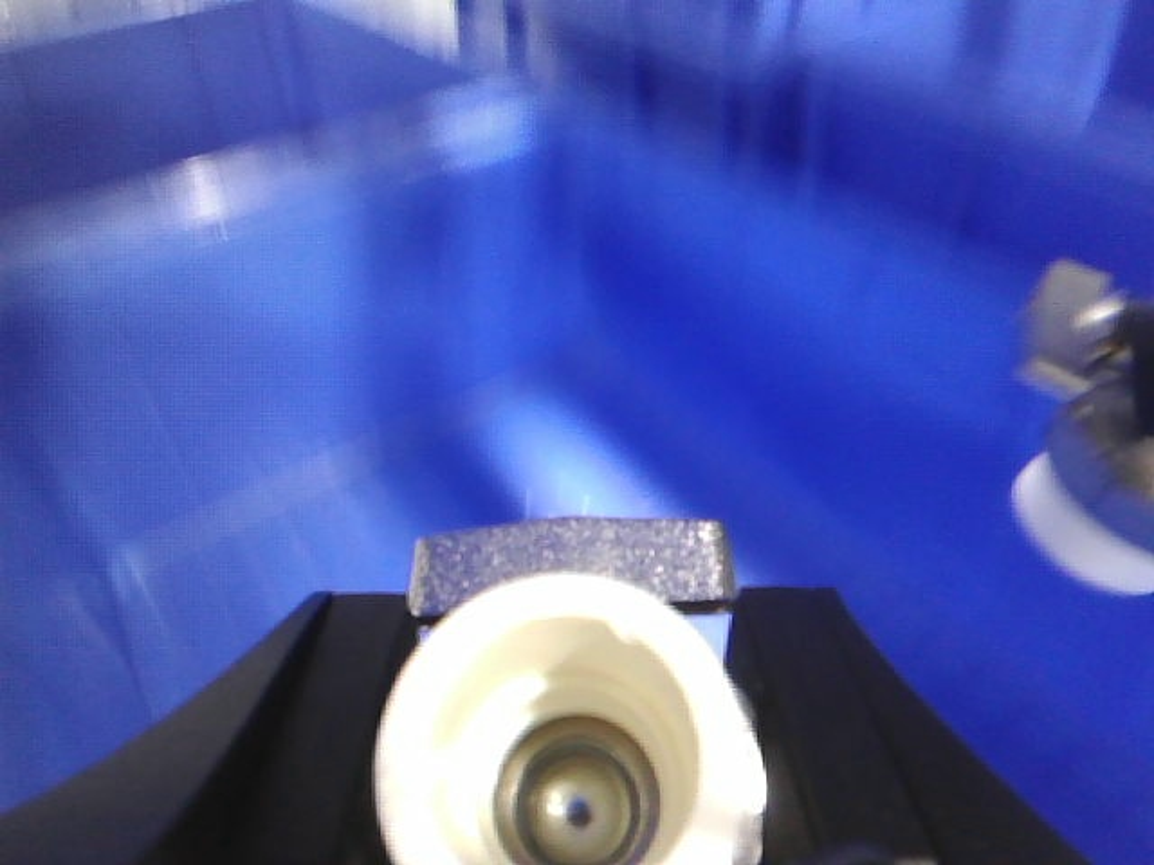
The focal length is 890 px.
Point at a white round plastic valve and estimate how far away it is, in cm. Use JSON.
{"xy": [567, 683], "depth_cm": 10.1}
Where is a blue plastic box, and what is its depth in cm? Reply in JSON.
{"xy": [361, 361], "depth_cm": 45.8}
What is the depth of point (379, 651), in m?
0.098
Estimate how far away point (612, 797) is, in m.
0.096
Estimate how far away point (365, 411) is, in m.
0.476
